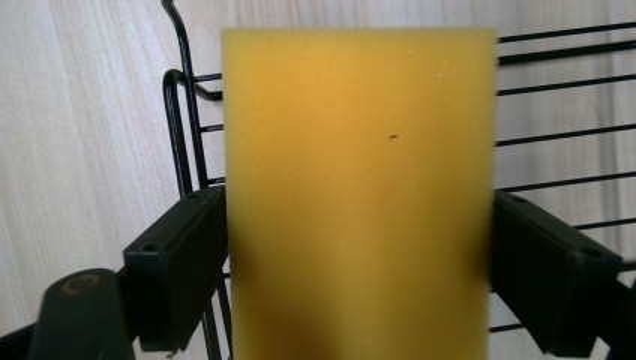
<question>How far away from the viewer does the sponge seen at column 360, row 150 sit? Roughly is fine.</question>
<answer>roughly 7 cm</answer>
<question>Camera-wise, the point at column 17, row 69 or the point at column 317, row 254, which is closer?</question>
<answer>the point at column 317, row 254</answer>
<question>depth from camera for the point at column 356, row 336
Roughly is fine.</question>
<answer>roughly 7 cm</answer>
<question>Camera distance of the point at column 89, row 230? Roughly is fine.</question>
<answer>roughly 15 cm</answer>
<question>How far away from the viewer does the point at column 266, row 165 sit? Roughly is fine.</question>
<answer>roughly 7 cm</answer>
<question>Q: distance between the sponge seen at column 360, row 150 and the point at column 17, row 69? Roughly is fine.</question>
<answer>roughly 16 cm</answer>
